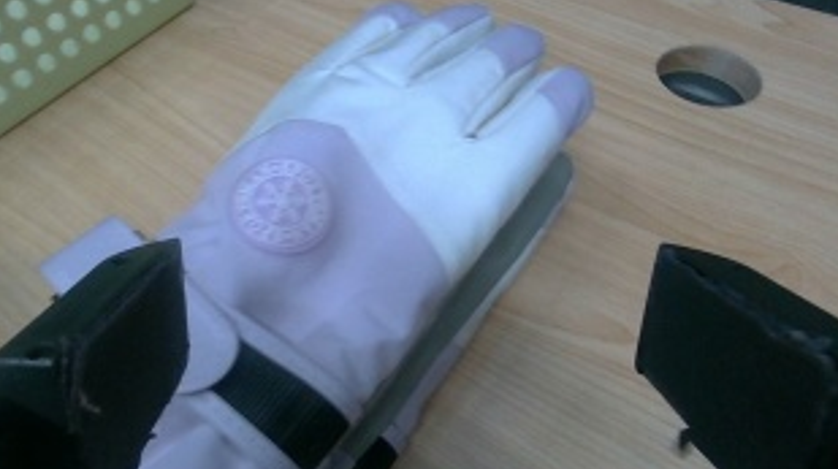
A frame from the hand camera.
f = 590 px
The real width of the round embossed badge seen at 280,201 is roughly 3 cm.
